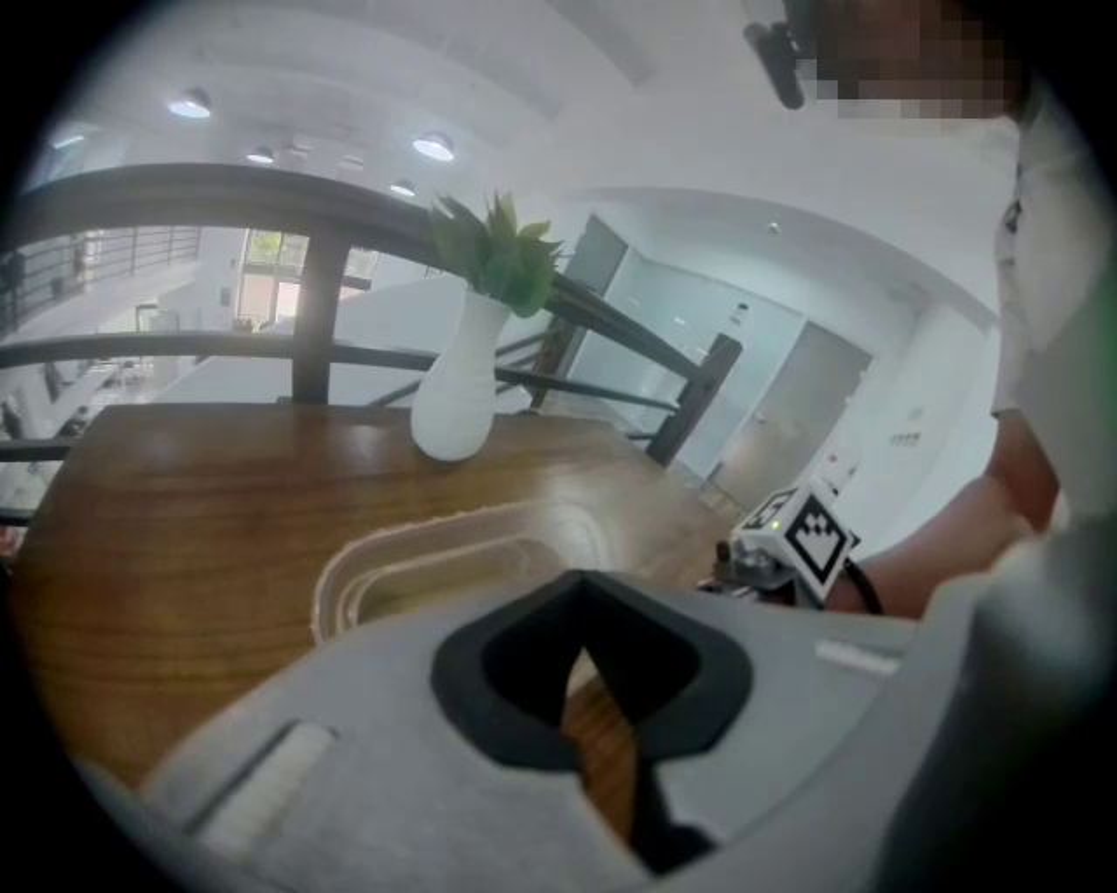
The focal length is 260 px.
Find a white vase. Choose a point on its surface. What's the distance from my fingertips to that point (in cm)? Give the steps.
Where the fingertips would meet: pixel (589, 564), depth ≈ 11.0 cm
White vase: pixel (456, 402), depth ≈ 28.1 cm
Ahead = object depth − fingertip depth = 28.1 − 11.0 = 17.1 cm
Right of the fingertips ≈ -13.8 cm
Down from the fingertips ≈ -10.0 cm
Distance = √(ahead² + right² + down²) = √(17.1² + (-13.8)² + (-10.0)²) = 24.1 cm
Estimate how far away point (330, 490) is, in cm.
20.3
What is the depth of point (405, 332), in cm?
154.6
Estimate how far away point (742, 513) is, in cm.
289.5
